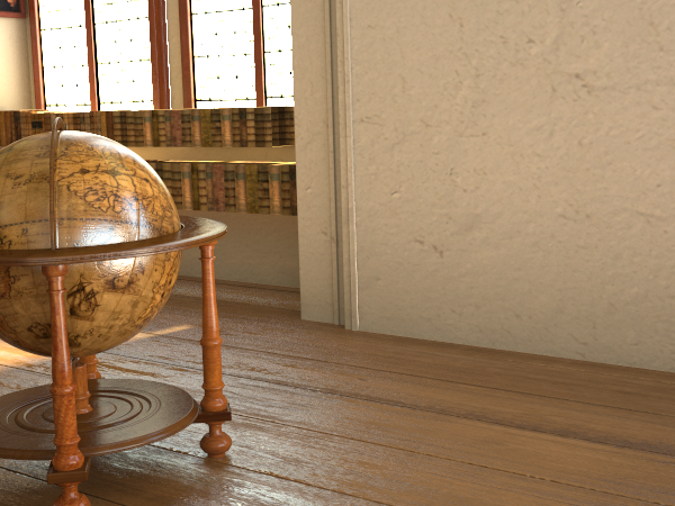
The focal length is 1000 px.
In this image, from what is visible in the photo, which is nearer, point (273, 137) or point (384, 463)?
point (384, 463)

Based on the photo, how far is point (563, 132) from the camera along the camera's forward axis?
5443 mm

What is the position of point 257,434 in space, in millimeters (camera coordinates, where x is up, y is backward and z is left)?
(-817, -4490, 363)

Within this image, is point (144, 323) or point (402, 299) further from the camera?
point (402, 299)

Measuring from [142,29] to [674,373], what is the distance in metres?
5.35

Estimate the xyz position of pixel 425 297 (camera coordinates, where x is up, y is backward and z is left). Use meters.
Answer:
(-0.27, -6.09, -0.54)

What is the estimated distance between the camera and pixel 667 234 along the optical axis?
17.1 ft

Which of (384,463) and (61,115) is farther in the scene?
(61,115)

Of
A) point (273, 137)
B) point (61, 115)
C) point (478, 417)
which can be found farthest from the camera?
point (61, 115)

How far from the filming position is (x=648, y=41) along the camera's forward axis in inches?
201

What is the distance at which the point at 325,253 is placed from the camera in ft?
21.6

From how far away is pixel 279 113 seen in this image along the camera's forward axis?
7.32m

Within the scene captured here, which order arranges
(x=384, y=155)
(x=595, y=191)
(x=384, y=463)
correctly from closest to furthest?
(x=384, y=463), (x=595, y=191), (x=384, y=155)

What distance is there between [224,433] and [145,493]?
50 centimetres

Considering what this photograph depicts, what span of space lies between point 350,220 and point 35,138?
111 inches

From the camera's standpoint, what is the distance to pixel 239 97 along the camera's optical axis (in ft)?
26.2

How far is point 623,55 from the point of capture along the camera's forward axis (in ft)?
17.0

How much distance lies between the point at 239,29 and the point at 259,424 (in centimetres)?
417

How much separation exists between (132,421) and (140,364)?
180 cm

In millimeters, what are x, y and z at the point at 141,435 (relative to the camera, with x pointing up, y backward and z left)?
(-692, -3768, 744)

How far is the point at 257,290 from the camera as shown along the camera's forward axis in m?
7.85

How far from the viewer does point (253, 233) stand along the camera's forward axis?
8.11 m

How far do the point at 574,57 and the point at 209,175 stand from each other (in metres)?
3.08
